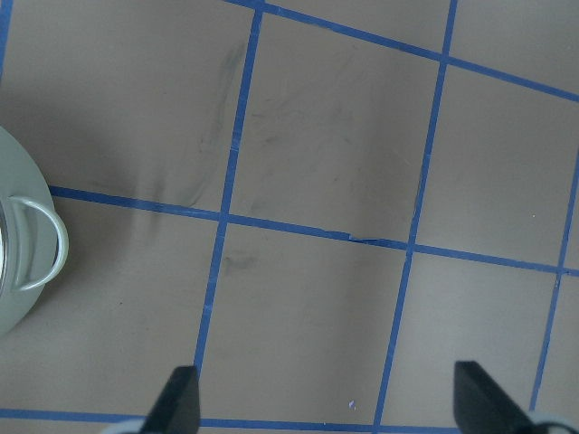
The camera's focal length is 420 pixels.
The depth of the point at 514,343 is 57.6cm.
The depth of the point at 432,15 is 51.0cm.
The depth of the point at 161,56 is 44.0cm.
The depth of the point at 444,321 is 54.6cm.
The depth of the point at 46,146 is 42.1cm.
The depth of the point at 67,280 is 43.5cm.
